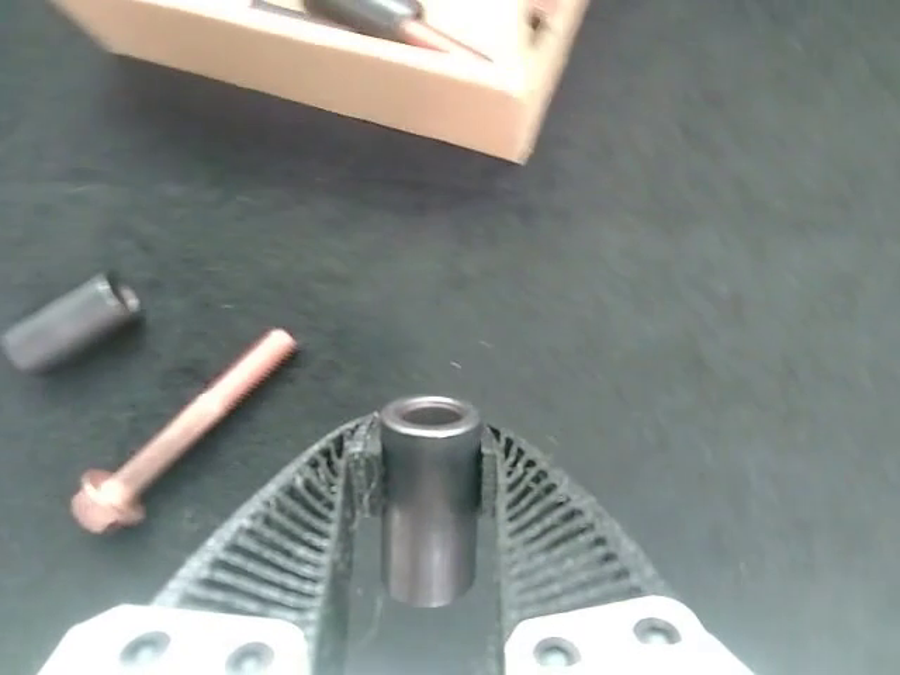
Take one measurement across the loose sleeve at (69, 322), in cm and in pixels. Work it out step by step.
Physical size ≈ 1.8 cm
Endpoints: (56, 298), (84, 348)
Size in pixels = sqrt((84 - 56)^2 + (348 - 298)^2) = 57 px
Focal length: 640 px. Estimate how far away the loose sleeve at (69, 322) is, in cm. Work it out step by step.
Depth = focal length * physical size / size in pixels = 640 * 1.8 / 57 = 20.2 cm
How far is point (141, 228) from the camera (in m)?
0.22
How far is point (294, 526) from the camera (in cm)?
9.7
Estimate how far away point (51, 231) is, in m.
0.23
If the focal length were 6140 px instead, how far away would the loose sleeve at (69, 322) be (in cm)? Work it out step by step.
Depth = focal length * physical size / size in pixels = 6140 * 1.8 / 57 = 193.9 cm
